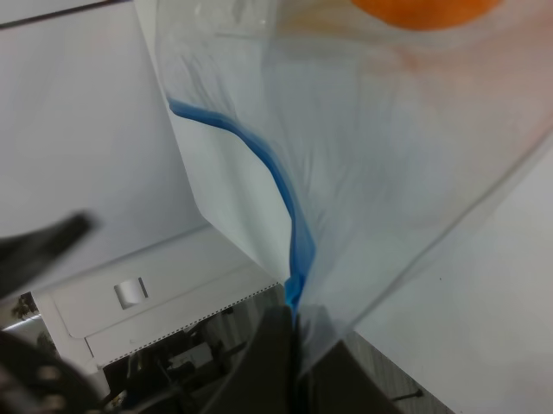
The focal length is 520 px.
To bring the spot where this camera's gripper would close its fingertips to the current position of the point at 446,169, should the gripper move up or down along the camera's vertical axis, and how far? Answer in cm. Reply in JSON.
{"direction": "up", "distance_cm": 4.9}

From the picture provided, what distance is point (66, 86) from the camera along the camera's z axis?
701 mm

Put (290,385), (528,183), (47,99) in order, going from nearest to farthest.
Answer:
(290,385) → (528,183) → (47,99)

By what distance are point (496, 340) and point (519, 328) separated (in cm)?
1.9

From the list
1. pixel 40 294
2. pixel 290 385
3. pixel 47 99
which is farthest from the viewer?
pixel 40 294

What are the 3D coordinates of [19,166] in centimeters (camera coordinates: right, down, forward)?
(-35.2, -6.0, 72.6)

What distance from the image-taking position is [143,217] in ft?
2.77

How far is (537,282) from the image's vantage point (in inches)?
8.59

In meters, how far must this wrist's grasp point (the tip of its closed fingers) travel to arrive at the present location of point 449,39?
0.15

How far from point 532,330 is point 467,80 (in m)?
0.11

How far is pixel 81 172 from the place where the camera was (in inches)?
30.01

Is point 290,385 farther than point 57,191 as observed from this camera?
No

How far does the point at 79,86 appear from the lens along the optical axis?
2.319 feet

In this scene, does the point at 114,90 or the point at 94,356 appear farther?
the point at 94,356

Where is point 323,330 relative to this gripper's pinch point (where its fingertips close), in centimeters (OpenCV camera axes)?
(0.5, -0.7, -1.8)

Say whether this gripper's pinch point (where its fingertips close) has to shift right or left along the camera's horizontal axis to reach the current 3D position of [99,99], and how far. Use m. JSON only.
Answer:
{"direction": "left", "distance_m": 0.246}

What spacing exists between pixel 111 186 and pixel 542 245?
0.68 metres

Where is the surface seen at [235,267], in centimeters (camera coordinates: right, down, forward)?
(-10.1, 14.8, 134.5)

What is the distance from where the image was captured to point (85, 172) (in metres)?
0.77

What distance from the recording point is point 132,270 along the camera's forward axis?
1.24m

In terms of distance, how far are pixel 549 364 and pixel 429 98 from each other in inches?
4.99

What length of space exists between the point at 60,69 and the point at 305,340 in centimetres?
68.9

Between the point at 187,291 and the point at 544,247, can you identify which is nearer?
the point at 544,247

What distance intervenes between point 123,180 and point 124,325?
624mm

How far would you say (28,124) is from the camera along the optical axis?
0.70 meters

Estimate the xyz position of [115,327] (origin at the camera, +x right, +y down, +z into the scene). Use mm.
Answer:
(-393, 289, 1294)

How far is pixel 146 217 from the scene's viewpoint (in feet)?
2.77
